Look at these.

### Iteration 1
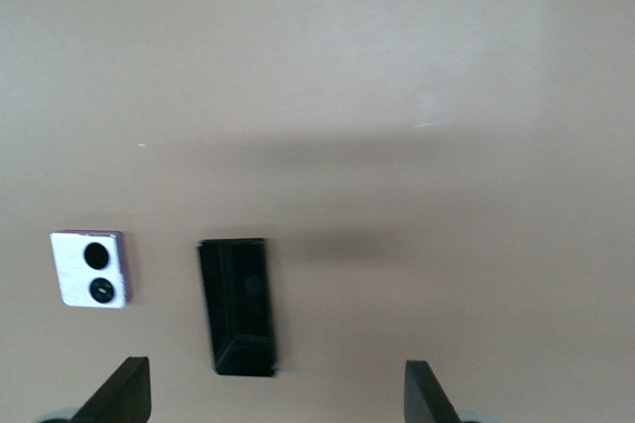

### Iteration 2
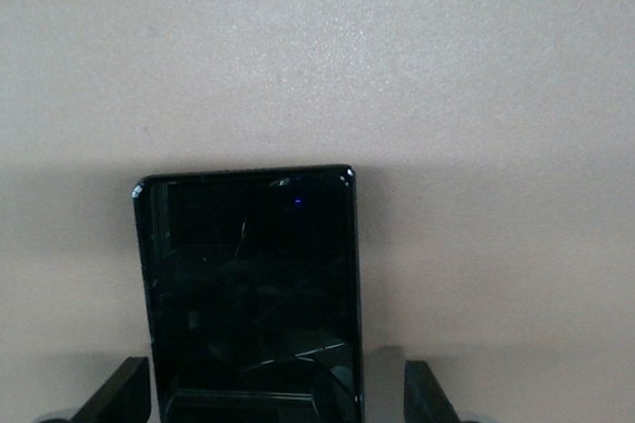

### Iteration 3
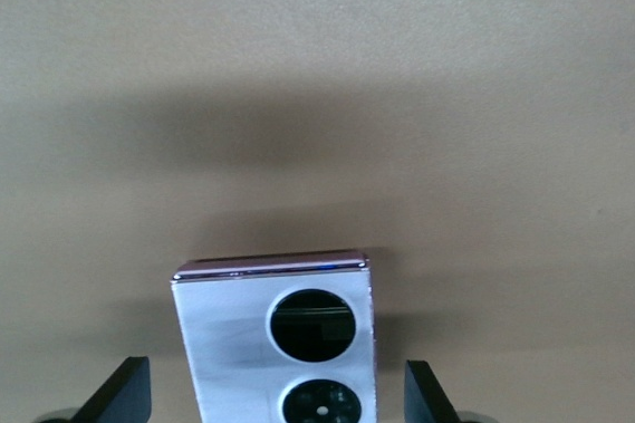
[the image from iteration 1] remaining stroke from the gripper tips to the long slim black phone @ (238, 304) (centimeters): 28.7
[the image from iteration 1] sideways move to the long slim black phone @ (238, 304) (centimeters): left by 6.2
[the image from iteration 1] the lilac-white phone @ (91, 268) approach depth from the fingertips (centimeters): 29.9
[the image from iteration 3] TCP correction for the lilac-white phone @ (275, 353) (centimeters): left by 0.1 / up by 0.6
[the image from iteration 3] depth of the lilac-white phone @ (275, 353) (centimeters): 16.4
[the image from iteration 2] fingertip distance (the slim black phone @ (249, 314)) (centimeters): 3.8
